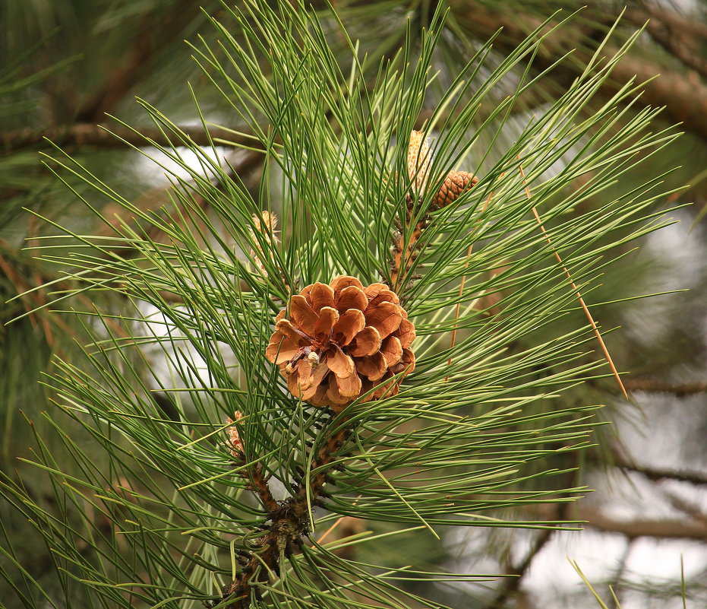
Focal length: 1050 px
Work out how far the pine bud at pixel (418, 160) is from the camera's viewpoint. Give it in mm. 418 mm, roughly.
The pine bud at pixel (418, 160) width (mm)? 10 mm wide.
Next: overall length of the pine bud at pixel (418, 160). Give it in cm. Best guess, 2.6 cm.
